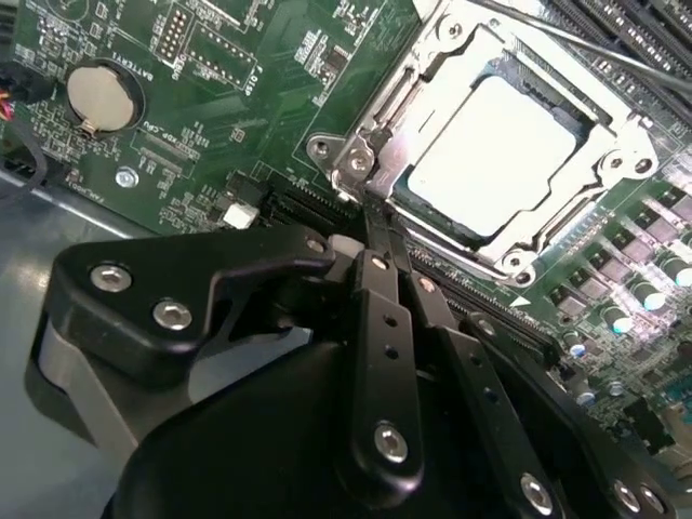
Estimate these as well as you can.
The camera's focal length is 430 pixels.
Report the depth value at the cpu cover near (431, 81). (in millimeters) It's 126 mm away.
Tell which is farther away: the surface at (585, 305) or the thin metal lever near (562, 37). The surface at (585, 305) is the more distant one.
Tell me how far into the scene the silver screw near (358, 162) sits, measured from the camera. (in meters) About 0.14 m.
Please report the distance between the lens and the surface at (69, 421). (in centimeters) 8 cm, roughly.
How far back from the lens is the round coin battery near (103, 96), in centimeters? It's 13 cm away.
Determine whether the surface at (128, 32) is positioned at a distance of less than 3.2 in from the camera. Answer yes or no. No
